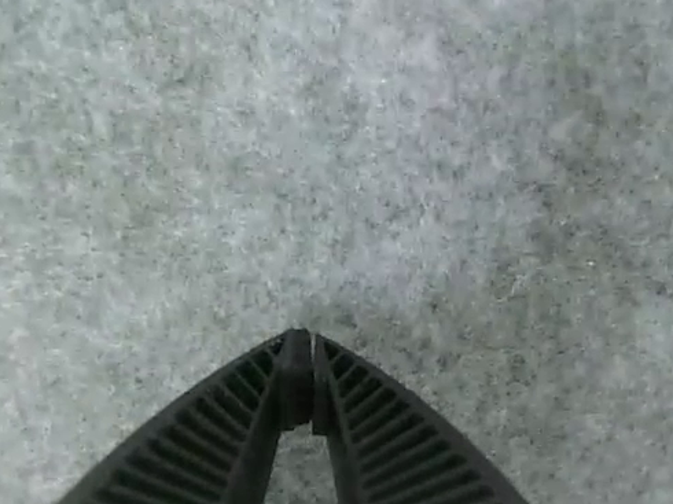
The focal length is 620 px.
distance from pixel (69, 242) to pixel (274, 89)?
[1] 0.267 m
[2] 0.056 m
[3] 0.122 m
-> [2] 0.056 m
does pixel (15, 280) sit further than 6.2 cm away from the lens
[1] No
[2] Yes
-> [2] Yes
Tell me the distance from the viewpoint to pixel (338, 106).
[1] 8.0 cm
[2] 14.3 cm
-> [2] 14.3 cm
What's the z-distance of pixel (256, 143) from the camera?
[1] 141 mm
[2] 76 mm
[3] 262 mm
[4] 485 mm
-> [1] 141 mm
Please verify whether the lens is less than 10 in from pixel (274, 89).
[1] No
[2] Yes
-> [2] Yes
